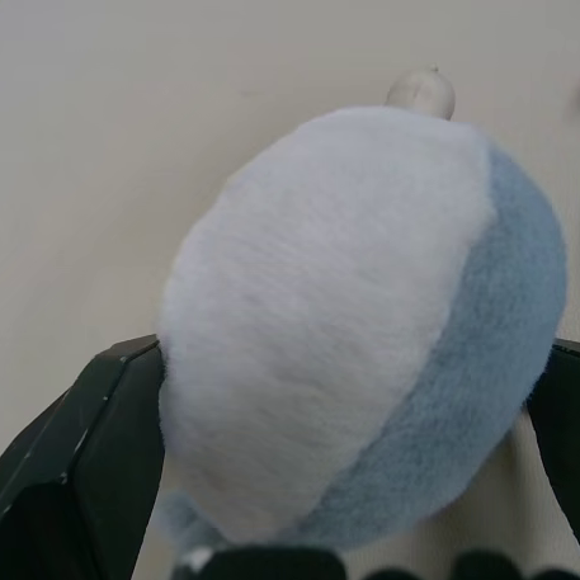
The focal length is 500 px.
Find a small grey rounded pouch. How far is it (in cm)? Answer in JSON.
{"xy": [334, 319], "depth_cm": 7.2}
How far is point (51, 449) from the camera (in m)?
0.062
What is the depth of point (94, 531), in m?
0.063
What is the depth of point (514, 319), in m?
0.075
